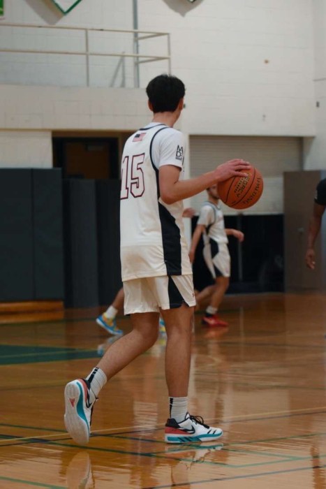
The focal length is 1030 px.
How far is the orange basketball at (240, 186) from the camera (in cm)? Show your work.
Opposite edges: (220, 200), (262, 178)
Actual size: about 29.8 cm
Size in pixels = sqrt((262 - 220)^2 + (200 - 178)^2) = 47 px
Distance from the camera = focal length * actual size / size in pixels = 1030 * 29.8 / 47 = 653.1 cm
